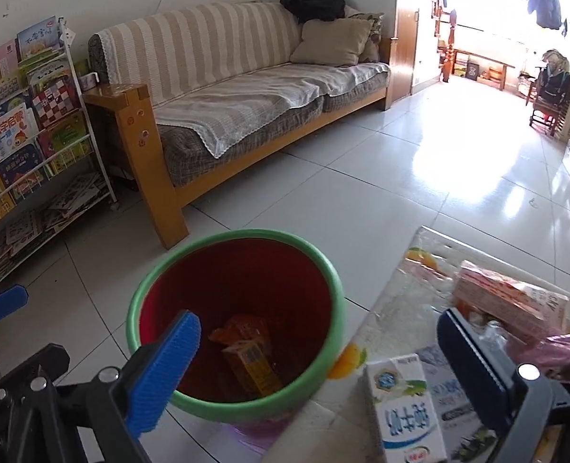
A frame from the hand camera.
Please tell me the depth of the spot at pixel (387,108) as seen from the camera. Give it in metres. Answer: I'd estimate 2.02 m.
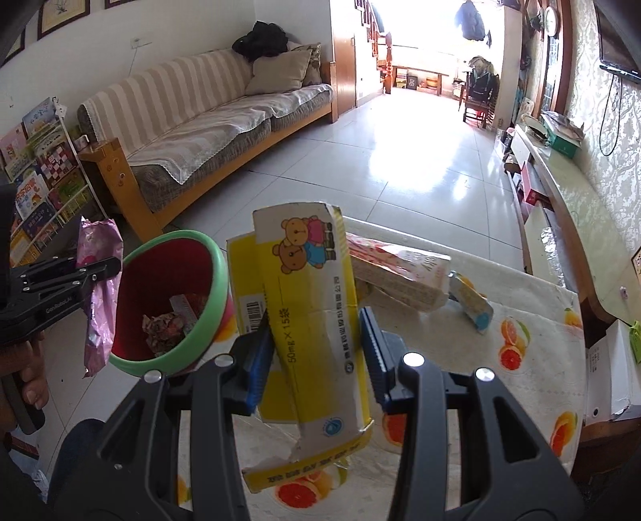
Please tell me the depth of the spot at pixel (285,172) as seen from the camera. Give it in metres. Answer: I'd estimate 1.40 m.
